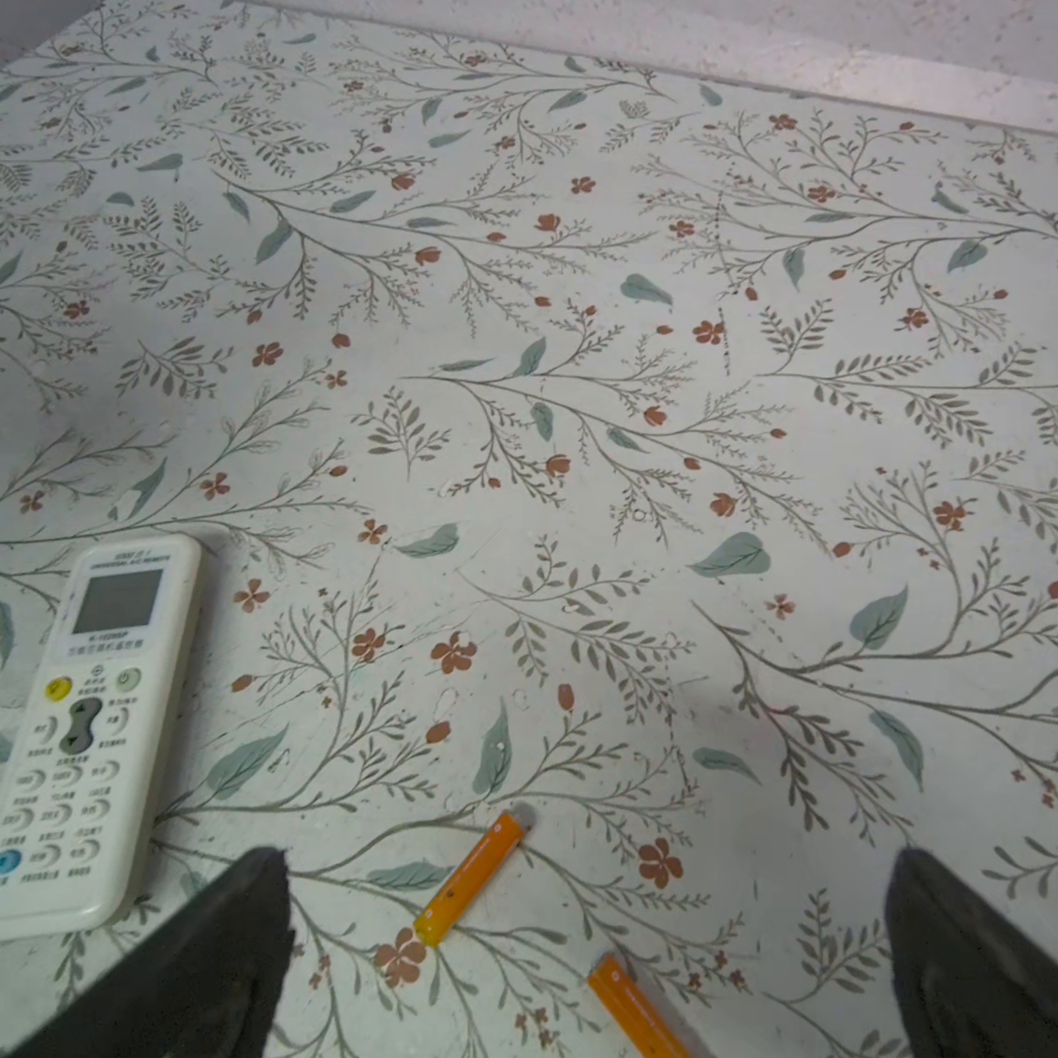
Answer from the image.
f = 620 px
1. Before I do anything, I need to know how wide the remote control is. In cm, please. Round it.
Something like 5 centimetres.
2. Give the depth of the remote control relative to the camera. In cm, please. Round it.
About 20 centimetres from the camera.
